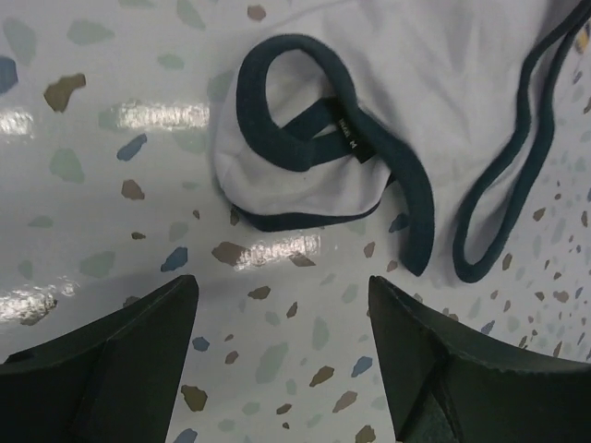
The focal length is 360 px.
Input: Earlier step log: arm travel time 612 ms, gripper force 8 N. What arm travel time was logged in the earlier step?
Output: 612 ms
Input: Tell me the distance from the viewpoint to the spot at [115, 143]. Give it in centimeters.
Output: 16.3 centimeters.
Input: What distance separates the spot at [367, 128] from the small black tag at [348, 137]? Give it in centimeters.
Output: 1.3 centimeters.
Input: What is the depth value of the spot at [203, 337]? Give it in centimeters.
Output: 19.4 centimeters.
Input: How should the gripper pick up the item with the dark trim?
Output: Pinch a fold gently and lift slowly.
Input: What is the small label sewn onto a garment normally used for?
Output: It usually shows the brand, size or care information.
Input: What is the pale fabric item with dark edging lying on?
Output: It is lying on a light surface with a speckled, terrazzo-like pattern.
